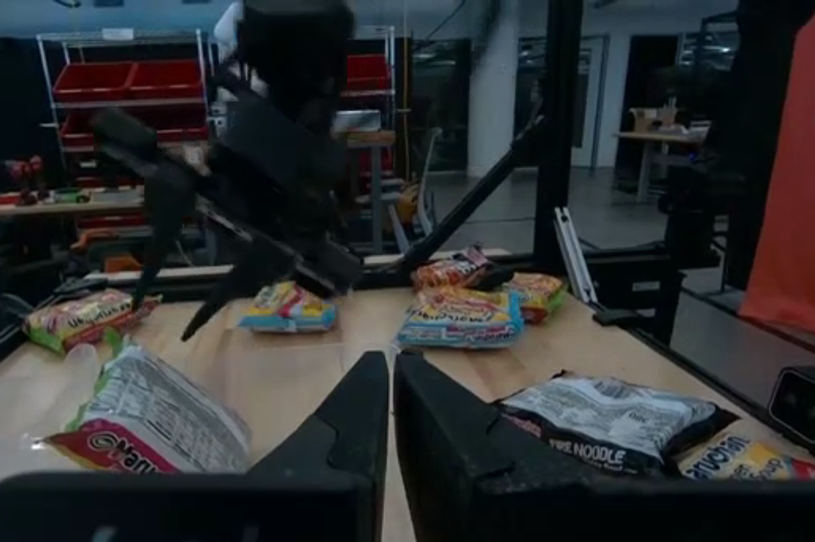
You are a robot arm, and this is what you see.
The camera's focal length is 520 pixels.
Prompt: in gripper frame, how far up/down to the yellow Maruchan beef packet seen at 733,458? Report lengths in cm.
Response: 16 centimeters down

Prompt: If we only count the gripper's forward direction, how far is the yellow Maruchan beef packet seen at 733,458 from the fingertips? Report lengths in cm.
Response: 18 centimeters

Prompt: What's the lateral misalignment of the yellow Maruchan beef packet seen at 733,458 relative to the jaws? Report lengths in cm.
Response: 24 centimeters right

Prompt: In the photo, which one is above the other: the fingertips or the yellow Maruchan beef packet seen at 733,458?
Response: the fingertips

